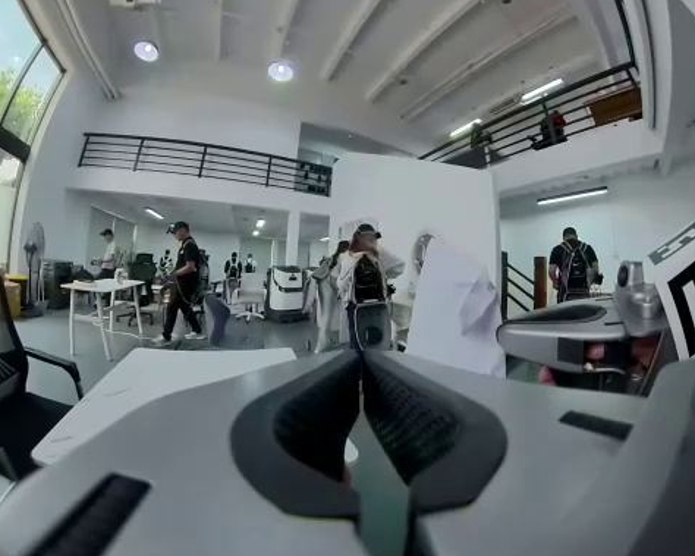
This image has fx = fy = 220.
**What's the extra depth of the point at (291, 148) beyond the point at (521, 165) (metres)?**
Depth difference is 2.59 m.

